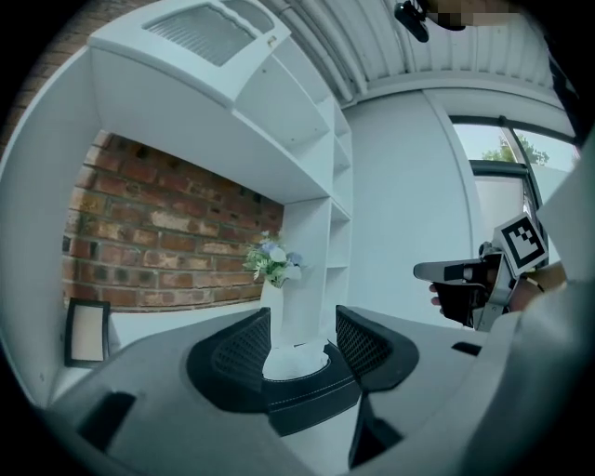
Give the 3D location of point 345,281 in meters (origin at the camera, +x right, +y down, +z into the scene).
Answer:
(0.222, 0.211, 0.662)

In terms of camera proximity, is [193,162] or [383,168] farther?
[383,168]

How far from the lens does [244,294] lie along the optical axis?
539 millimetres

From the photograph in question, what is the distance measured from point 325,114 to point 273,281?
2.527 feet

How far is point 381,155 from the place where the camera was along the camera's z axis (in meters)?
0.905

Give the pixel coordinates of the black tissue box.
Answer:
(311,397)

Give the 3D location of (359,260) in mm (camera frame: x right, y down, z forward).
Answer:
(384, 145, 874)

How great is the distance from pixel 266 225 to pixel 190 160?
39.5 centimetres

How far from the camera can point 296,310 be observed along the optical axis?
49.2 centimetres

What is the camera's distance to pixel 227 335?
64 millimetres

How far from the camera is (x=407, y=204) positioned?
2.505ft

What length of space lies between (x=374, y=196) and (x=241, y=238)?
883mm

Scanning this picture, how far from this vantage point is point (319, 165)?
52.1cm

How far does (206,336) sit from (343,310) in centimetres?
9.5

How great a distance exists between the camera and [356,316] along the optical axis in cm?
8.8

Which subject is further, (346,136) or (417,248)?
(346,136)

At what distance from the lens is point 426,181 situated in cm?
70.9

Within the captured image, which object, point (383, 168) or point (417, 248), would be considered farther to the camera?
point (383, 168)
